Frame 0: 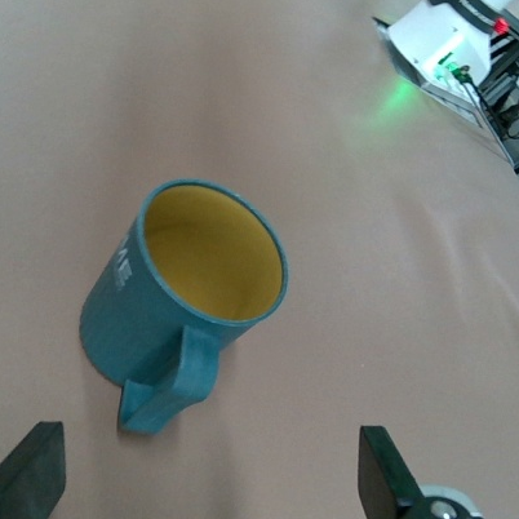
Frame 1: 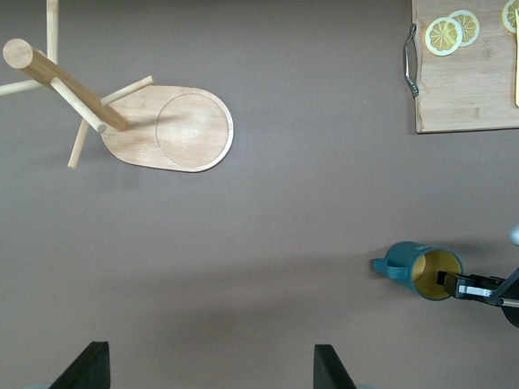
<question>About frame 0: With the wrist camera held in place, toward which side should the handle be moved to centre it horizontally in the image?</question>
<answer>Right</answer>
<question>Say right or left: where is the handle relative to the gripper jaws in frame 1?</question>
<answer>Right</answer>
